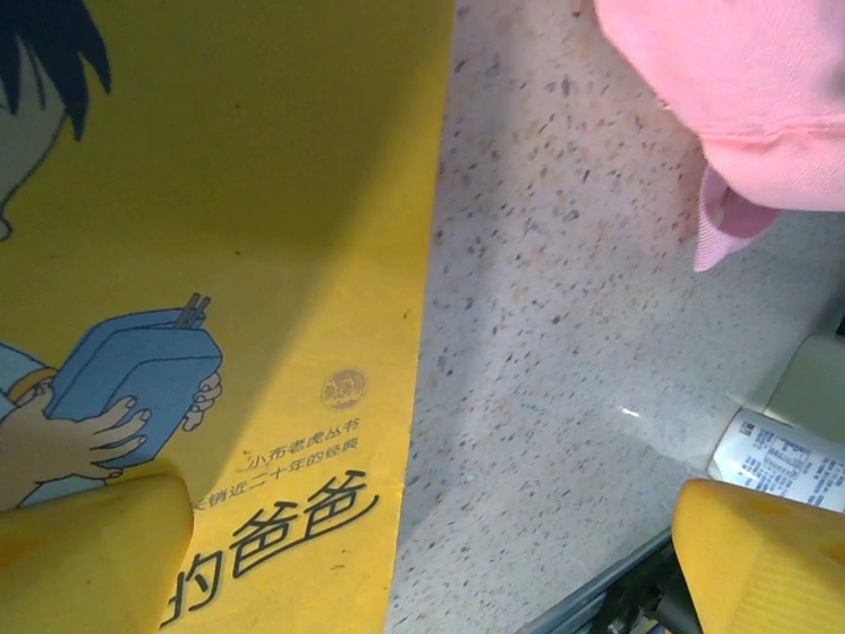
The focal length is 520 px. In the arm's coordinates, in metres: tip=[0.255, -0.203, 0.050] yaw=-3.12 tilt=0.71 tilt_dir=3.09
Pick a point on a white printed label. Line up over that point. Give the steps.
White printed label: pixel (770, 456)
Where the gripper would land: (346, 425)
Gap right in the image ≈ 0.332 m
Gap up in the image ≈ -0.205 m
Image right, in the arm's axes = (cos(yaw), sin(yaw)) = (cos(-3.12), sin(-3.12)) = (-1.000, -0.022)
Image up, in the arm's axes = (-sin(yaw), cos(yaw)) = (0.022, -1.000)
Move = gap right × image right + gap up × image up = 0.332 × (-1.000, -0.022) + (-0.205) × (0.022, -1.000) = (-0.337, 0.198) m
Target = tip + move = (0.255, -0.203) + (-0.337, 0.198) = (-0.082, -0.005) m
Distance to move = √((-0.337)² + 0.198²) = 0.391 m
Lined up already (within 0.02 m)? 0.391 ≥ 0.02, so no
